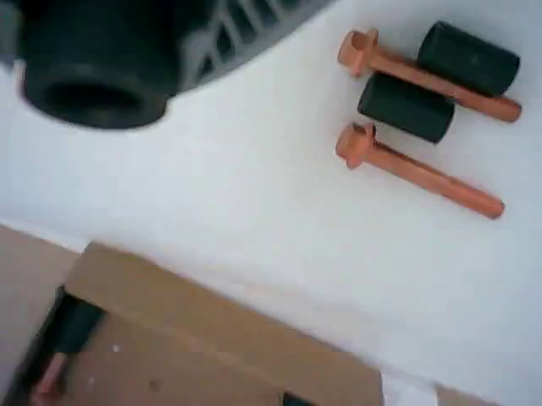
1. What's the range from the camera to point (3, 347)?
It's 272mm away.
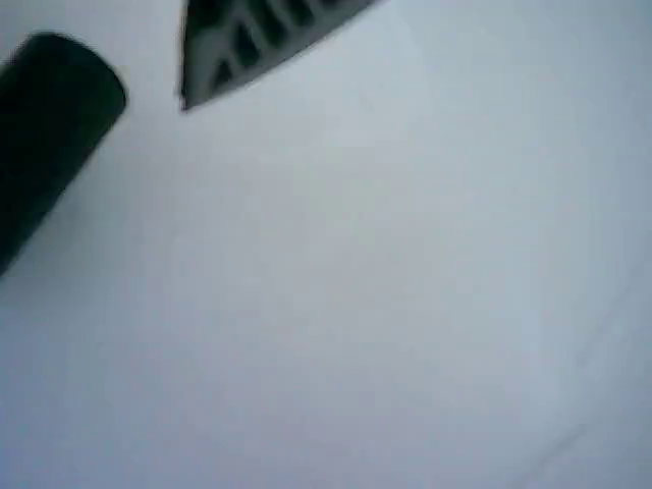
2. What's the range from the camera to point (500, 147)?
It's 156mm away.
